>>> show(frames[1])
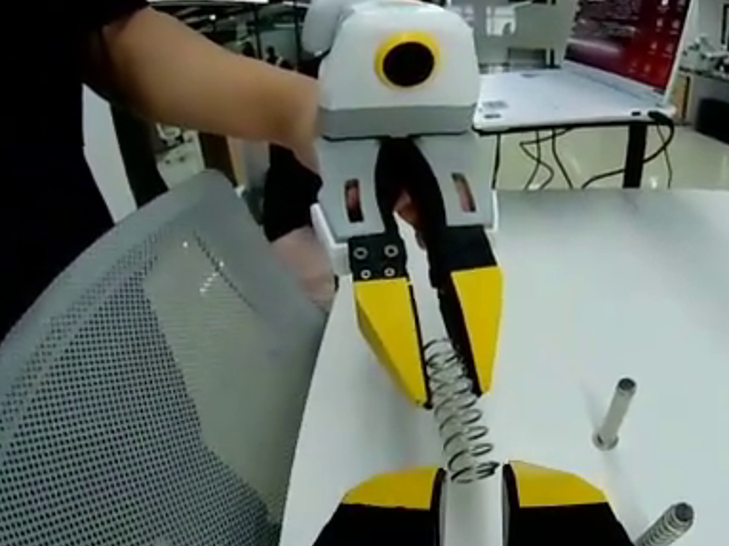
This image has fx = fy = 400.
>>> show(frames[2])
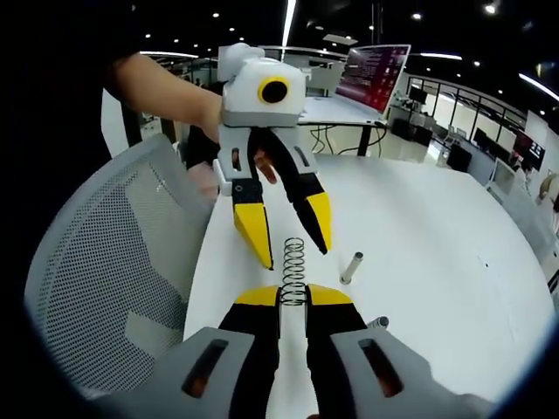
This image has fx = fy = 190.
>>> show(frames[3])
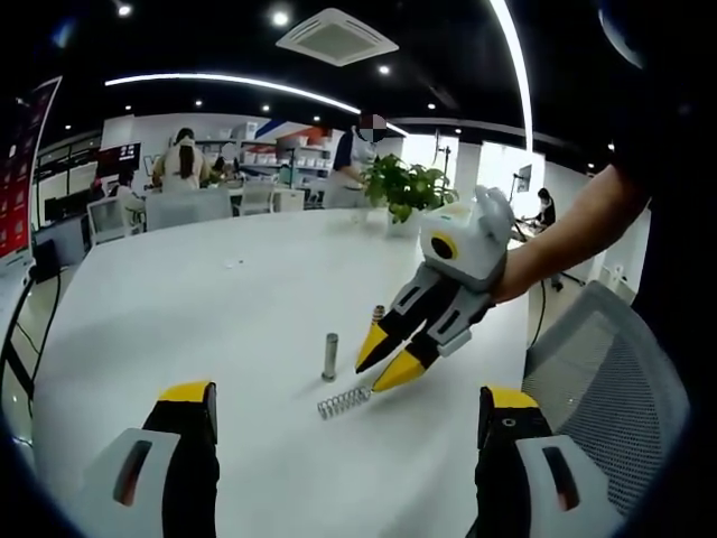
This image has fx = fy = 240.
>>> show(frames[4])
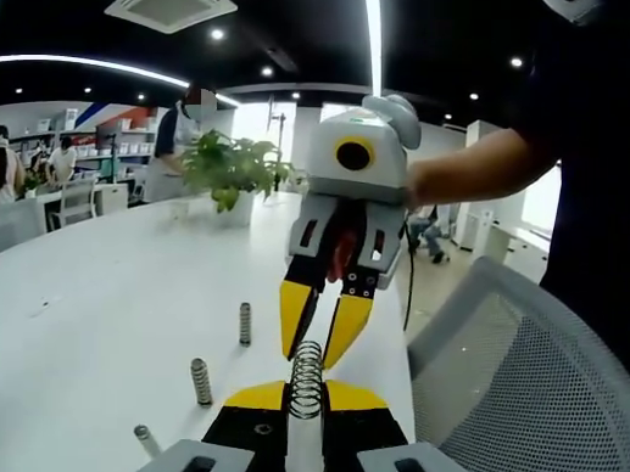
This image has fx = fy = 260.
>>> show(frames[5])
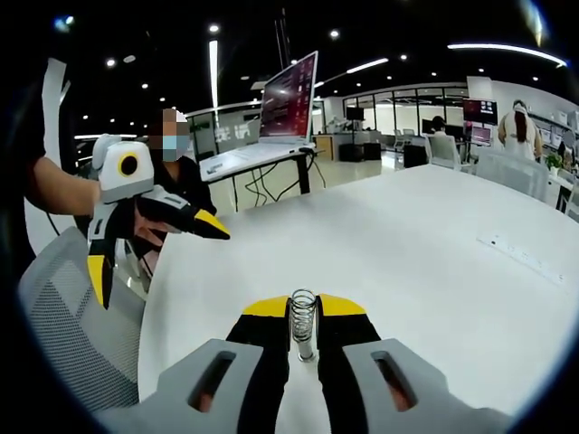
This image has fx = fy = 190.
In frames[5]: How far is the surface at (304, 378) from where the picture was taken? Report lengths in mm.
about 126 mm
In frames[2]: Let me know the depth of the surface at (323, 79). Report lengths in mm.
about 4601 mm
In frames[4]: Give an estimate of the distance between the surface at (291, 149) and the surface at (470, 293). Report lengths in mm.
about 5476 mm
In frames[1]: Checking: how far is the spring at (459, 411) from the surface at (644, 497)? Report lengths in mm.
about 157 mm
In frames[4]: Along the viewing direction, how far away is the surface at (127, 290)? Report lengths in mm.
about 366 mm
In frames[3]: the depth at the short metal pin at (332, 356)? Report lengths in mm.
about 227 mm
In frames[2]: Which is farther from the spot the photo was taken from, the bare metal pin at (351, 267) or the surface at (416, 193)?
the surface at (416, 193)
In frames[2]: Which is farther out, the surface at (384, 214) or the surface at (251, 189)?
the surface at (384, 214)
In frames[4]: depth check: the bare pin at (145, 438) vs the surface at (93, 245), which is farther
the surface at (93, 245)
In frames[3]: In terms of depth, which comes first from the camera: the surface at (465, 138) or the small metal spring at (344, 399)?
the small metal spring at (344, 399)
